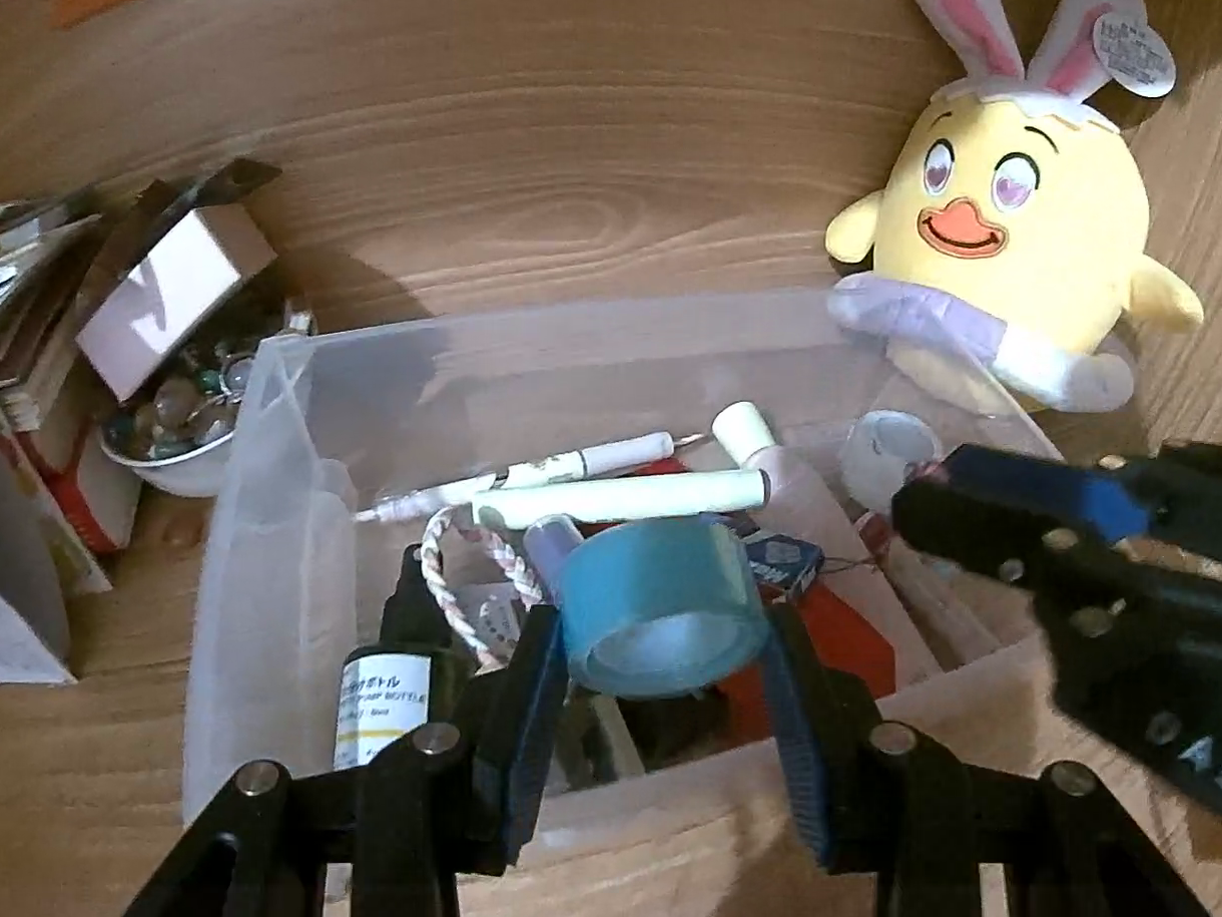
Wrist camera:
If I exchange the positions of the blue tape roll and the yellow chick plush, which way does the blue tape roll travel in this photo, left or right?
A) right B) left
A
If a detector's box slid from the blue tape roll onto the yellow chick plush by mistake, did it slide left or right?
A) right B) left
A
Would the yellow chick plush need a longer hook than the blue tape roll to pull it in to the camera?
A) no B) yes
B
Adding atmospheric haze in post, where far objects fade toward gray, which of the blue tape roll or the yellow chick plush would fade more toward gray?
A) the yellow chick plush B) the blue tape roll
A
